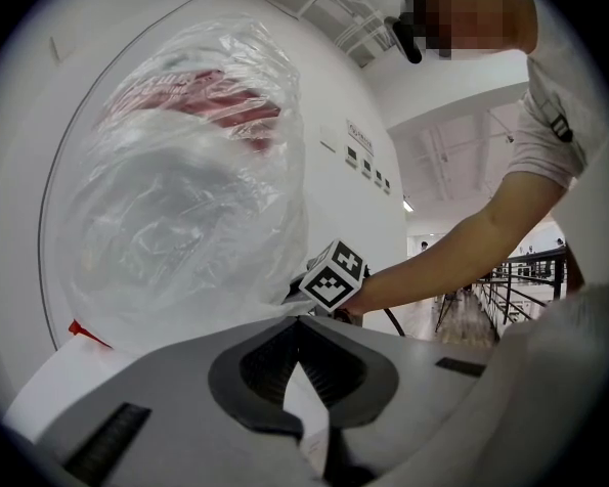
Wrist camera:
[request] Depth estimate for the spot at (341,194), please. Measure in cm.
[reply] 58.4 cm.
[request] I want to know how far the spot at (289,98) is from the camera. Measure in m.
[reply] 0.135 m.
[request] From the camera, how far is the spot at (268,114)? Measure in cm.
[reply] 11.4 cm.
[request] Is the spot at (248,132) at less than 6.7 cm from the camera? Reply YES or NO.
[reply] NO.
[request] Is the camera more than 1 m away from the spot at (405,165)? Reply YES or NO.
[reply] YES.
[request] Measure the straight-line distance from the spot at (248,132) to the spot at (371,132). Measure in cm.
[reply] 115.7 cm.
